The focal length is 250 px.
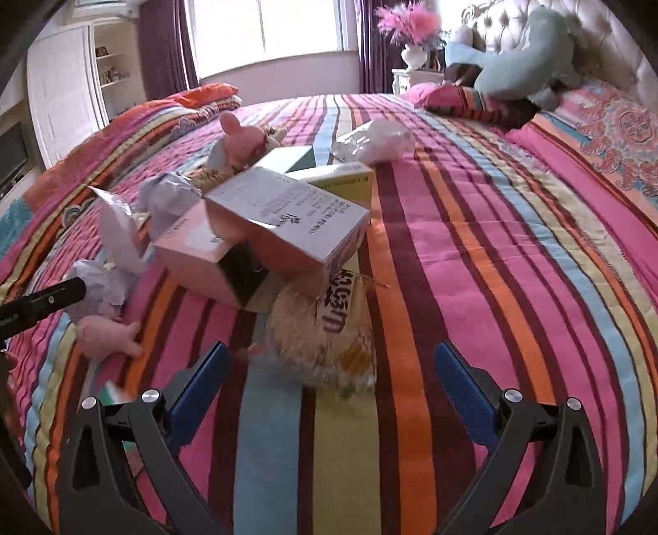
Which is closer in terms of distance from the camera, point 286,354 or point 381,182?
point 286,354

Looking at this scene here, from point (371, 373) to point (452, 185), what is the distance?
24.6 centimetres

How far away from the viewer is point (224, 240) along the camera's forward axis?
13.8 centimetres

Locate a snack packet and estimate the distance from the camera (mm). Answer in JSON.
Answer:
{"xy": [325, 329], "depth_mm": 116}

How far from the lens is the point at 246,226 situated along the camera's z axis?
117 mm

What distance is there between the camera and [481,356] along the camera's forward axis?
0.400 feet

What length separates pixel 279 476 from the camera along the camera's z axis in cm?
8.8

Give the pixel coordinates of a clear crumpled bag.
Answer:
(378, 142)

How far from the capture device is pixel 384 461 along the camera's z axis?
9.0 centimetres

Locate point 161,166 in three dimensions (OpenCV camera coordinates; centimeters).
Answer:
(-39.3, -25.2, 45.6)

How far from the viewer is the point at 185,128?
69.4 centimetres

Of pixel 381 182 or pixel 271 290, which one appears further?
pixel 381 182

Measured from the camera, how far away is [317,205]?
0.394 ft

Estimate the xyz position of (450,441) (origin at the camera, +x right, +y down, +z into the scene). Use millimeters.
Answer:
(58, 80, 92)

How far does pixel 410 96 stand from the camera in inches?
33.84

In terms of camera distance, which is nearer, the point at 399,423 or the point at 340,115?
the point at 399,423

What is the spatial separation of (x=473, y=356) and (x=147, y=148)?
0.874m

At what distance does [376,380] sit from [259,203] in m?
0.106

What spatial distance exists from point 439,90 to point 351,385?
2.814 ft
